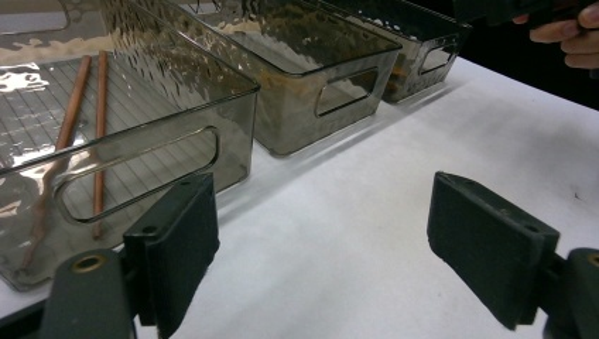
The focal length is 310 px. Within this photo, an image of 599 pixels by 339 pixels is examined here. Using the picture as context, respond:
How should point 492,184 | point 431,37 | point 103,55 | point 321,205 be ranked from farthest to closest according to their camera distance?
point 431,37 → point 103,55 → point 492,184 → point 321,205

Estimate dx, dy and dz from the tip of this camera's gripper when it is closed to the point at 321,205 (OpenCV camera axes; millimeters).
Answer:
(7, 19, 116)

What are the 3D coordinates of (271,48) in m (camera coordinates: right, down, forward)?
(-0.039, -0.172, 0.433)

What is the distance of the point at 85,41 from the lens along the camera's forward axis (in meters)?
0.33

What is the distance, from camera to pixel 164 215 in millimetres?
72

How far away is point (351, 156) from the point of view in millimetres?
280

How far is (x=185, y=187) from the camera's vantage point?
8.8 centimetres

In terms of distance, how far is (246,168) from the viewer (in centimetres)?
22.9

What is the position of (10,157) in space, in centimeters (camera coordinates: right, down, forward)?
(-20.2, -0.9, 21.3)

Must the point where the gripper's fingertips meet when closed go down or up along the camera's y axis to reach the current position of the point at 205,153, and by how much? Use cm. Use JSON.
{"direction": "up", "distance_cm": 2.0}

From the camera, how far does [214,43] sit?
0.838 feet

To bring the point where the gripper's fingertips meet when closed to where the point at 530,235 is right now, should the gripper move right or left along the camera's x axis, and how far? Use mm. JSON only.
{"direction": "right", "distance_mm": 40}

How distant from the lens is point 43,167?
0.12 metres

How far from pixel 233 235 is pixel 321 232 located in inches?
2.32

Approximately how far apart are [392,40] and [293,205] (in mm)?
198

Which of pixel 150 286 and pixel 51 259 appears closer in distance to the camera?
pixel 150 286

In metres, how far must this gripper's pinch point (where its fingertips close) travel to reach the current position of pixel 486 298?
0.06

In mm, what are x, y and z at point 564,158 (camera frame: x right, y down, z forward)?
(296, -12, 340)

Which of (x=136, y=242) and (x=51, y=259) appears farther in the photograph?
(x=51, y=259)

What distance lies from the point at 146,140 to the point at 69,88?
0.21 m

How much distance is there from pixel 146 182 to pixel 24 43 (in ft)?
0.74

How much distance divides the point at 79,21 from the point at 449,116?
1.391ft

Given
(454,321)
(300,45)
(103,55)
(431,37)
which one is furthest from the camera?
(431,37)

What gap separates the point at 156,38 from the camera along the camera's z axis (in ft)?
0.87

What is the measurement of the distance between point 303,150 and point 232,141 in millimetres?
89

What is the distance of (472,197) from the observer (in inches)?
3.17

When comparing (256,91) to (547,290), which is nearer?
(547,290)
